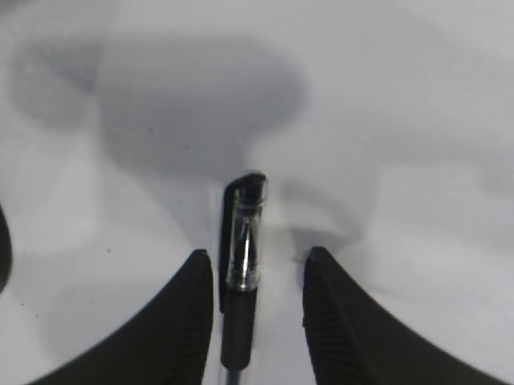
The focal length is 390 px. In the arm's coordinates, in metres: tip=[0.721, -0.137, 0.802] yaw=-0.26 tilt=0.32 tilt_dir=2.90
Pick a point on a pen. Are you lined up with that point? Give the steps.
Pen: at (239, 273)
Going straight down, the gripper lands at: (254, 259)
Offset right in the image ~ -0.004 m
Offset up in the image ~ -0.003 m
Image right, in the arm's axes = (cos(yaw), sin(yaw)) = (cos(-0.26), sin(-0.26)) = (0.966, -0.257)
Image up, in the arm's axes = (-sin(yaw), cos(yaw)) = (0.257, 0.966)
Move = offset right * image right + offset up * image up = -0.004 * (0.966, -0.257) + (-0.003) * (0.257, 0.966) = (-0.005, -0.002) m
Target = tip + move = (0.721, -0.137) + (-0.005, -0.002) = (0.716, -0.139) m
Distance to move = sqrt((-0.005)**2 + (-0.002)**2) = 0.005 m
Lined up (within 0.02 m)? 0.005 < 0.02, so yes
